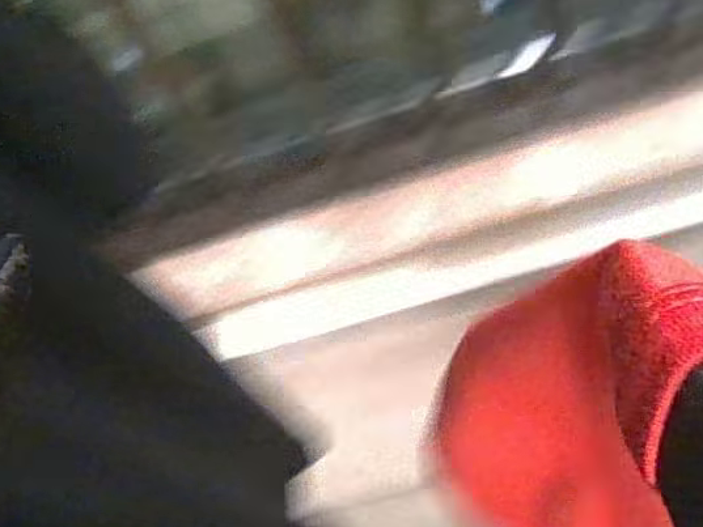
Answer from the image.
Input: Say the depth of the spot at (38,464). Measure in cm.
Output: 39.2 cm
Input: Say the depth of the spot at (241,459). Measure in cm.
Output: 58.3 cm
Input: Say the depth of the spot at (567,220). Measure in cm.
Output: 113.2 cm
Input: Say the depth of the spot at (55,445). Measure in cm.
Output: 40.6 cm
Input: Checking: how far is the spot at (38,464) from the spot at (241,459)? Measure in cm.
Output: 20.8 cm
